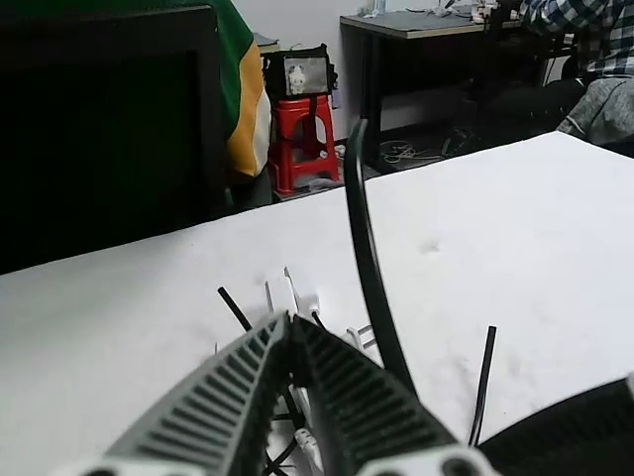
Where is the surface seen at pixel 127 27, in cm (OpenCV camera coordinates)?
(-15.1, -17.2, 37.8)

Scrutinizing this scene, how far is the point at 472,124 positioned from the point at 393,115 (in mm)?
437

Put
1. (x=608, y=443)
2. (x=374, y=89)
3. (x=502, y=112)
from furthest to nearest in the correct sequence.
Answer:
(x=374, y=89)
(x=502, y=112)
(x=608, y=443)

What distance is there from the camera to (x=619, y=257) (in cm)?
40.7

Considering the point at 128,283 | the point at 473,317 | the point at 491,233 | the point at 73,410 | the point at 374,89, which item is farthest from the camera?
the point at 374,89

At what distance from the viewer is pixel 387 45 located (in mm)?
1887

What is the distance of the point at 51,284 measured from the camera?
1.272 ft

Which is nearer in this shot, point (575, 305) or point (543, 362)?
point (543, 362)

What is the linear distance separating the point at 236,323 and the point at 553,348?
0.232m

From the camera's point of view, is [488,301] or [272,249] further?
[272,249]

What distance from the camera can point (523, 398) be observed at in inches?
11.56

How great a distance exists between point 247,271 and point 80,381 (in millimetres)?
150

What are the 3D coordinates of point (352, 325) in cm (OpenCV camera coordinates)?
(3.4, 7.1, 34.6)

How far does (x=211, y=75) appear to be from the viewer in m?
0.441

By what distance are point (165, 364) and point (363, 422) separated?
26.0cm

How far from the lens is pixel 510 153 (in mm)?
578

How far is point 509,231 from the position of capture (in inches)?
17.29

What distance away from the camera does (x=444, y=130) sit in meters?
2.236

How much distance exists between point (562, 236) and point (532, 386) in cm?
19.1

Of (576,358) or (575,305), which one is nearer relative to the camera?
(576,358)

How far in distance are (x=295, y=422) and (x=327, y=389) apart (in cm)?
18.7

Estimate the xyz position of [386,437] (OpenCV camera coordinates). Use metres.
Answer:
(0.015, 0.038, 0.085)

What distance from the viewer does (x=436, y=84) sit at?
2093 mm
